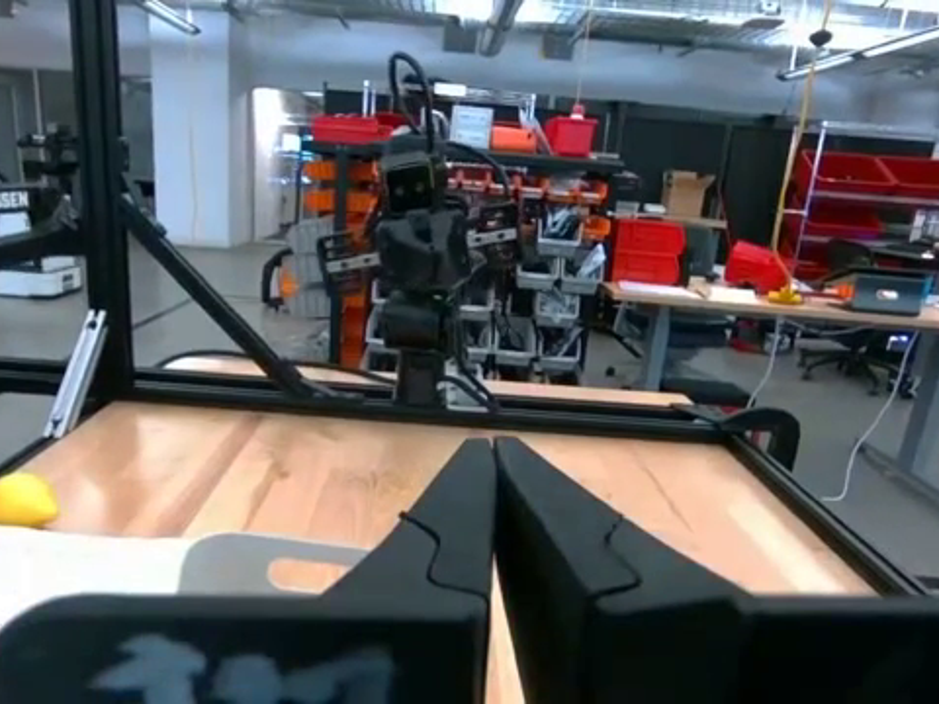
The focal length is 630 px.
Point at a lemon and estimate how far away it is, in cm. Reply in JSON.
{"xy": [18, 501], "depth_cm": 46.1}
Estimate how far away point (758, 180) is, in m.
4.087
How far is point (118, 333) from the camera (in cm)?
71.7
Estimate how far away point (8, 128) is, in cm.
433.9
